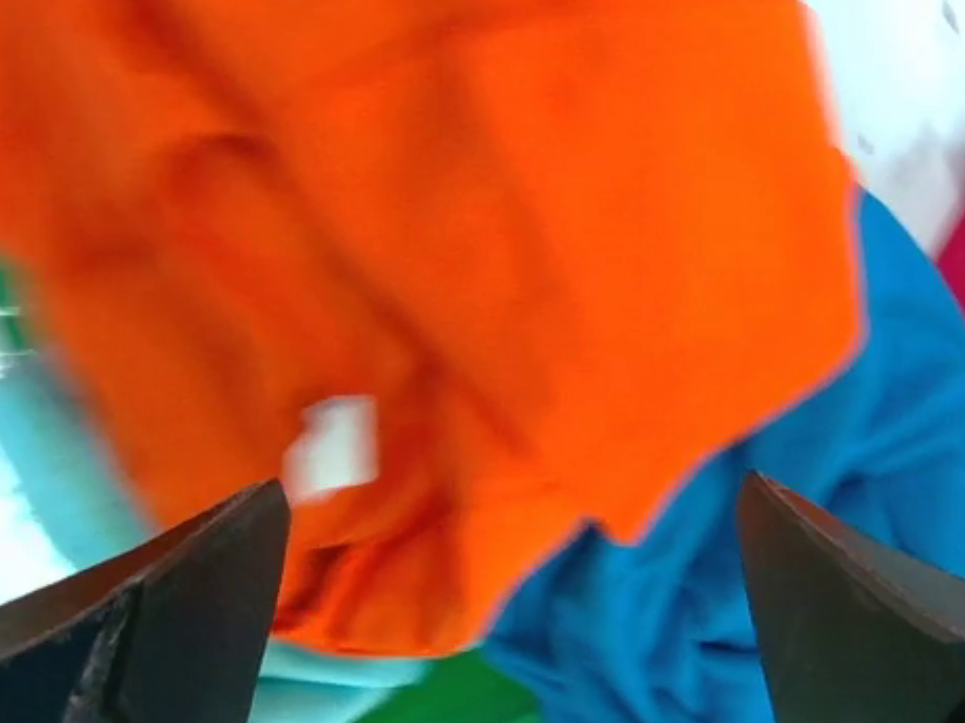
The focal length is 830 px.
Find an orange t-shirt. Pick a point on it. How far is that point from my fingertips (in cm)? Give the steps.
Where the fingertips would meet: at (506, 496), depth ≈ 14.9 cm
Orange t-shirt: at (474, 158), depth ≈ 15.9 cm
Ahead = object depth - fingertip depth = 15.9 - 14.9 = 1.0 cm
Right of the fingertips ≈ -0.6 cm
Down from the fingertips ≈ -6.4 cm
Straight-line distance = √(ahead² + right² + down²) = √(1.0² + (-0.6)² + (-6.4)²) = 6.5 cm
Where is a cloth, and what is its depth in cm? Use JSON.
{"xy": [627, 637], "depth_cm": 23.1}
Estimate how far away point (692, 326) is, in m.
0.18
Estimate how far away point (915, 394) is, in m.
0.23
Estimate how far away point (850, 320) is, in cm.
19.8
